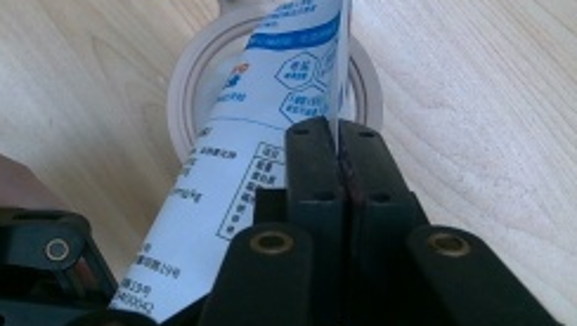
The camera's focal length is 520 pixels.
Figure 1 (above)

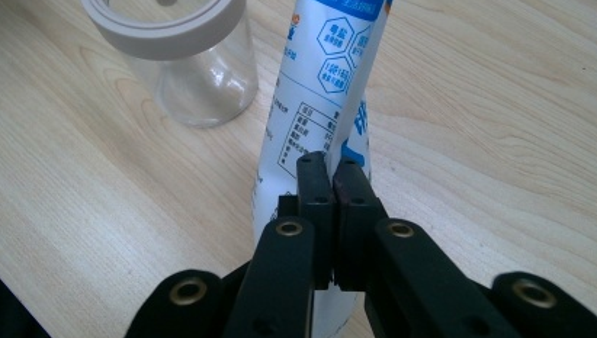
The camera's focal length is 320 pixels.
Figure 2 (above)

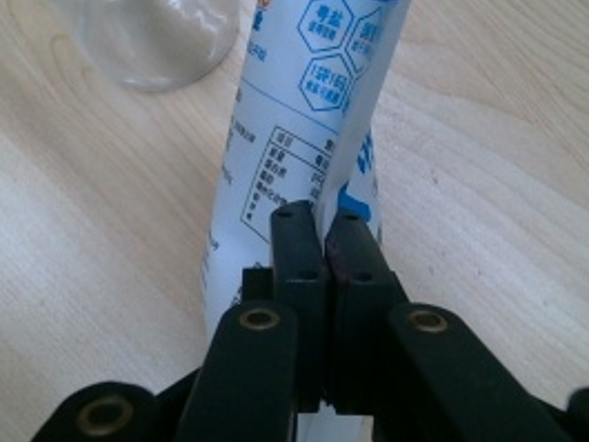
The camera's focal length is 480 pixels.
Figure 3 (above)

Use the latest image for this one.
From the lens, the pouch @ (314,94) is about four inches away.
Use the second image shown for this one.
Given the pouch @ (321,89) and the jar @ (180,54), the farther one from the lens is the jar.
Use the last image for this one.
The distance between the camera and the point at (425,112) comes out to nine inches.
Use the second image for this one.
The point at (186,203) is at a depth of eight inches.
